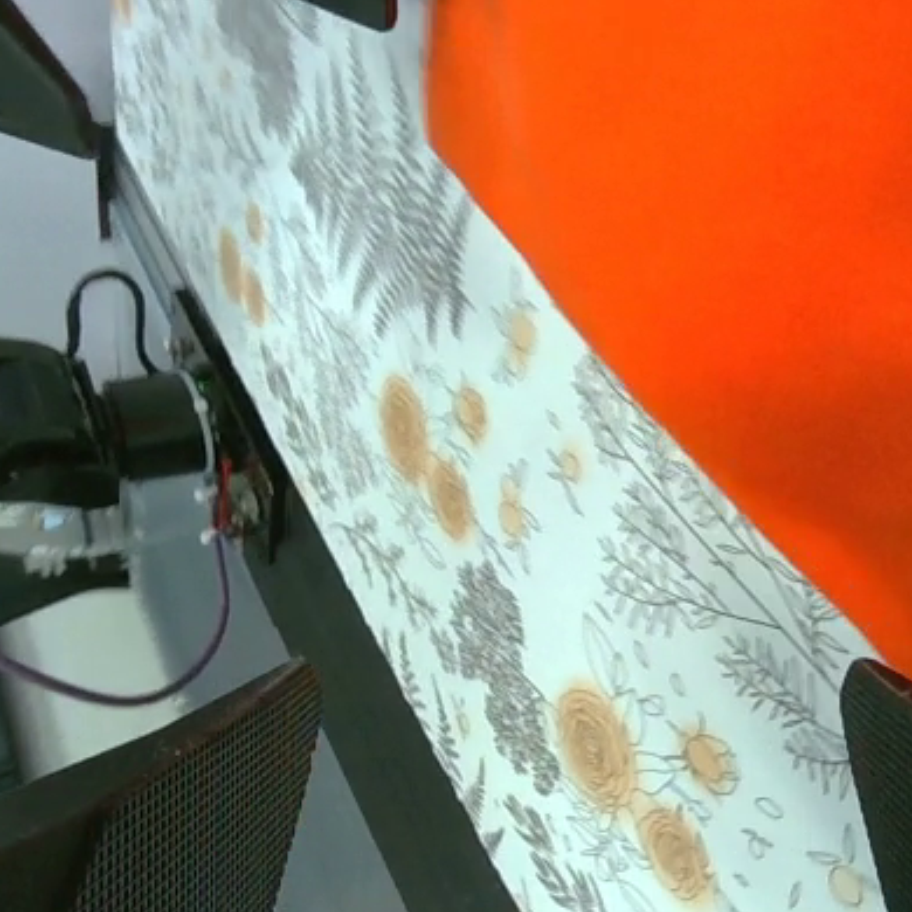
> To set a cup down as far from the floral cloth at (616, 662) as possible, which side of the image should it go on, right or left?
Left.
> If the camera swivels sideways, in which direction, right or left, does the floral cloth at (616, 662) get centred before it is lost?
Right.
